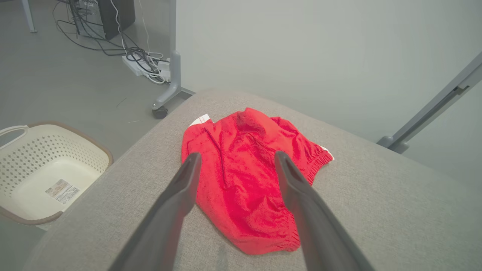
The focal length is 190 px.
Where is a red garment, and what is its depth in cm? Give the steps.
Pixel: (248, 177)
Edges: (224, 235), (269, 117)
Apparent size = sqrt((269 - 224)^2 + (235 - 117)^2) = 126 px
True size ≈ 17.2 cm
Depth = focal length * true size / apparent size = 190 * 17.2 / 126 = 25.9 cm
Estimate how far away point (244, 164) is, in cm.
26.0
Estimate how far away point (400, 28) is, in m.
0.52
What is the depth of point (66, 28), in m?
1.33
